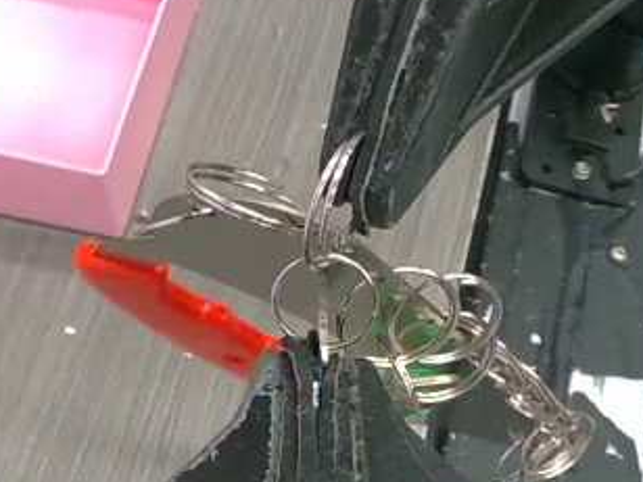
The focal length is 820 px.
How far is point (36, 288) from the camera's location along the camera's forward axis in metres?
0.429

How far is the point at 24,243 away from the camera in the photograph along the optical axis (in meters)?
0.439

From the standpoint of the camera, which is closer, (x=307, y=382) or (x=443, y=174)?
(x=307, y=382)

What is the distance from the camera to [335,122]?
133 millimetres

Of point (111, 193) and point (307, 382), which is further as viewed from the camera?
point (111, 193)

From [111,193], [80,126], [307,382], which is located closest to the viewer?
[307,382]

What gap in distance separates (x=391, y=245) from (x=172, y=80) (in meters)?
0.161

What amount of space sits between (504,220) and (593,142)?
2.96 inches

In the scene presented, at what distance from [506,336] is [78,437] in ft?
0.744

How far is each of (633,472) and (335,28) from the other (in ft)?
1.029

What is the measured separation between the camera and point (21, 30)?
0.495 metres

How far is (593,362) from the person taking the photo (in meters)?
0.436

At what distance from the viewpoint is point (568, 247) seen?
465 mm

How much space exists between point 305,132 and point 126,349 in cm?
16.3

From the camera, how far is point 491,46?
0.440 ft

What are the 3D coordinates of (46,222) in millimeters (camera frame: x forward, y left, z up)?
(440, 146, 10)

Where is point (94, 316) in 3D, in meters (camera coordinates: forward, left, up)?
(0.426, 0.117, -0.039)

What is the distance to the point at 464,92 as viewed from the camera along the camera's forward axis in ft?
0.442

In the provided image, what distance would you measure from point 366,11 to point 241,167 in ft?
1.134

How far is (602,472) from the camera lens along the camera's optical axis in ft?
1.343

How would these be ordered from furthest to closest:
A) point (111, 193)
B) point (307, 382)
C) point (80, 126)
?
point (80, 126) > point (111, 193) > point (307, 382)

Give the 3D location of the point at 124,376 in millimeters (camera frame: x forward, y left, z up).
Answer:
(413, 99, -69)

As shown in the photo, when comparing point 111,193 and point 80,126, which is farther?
point 80,126
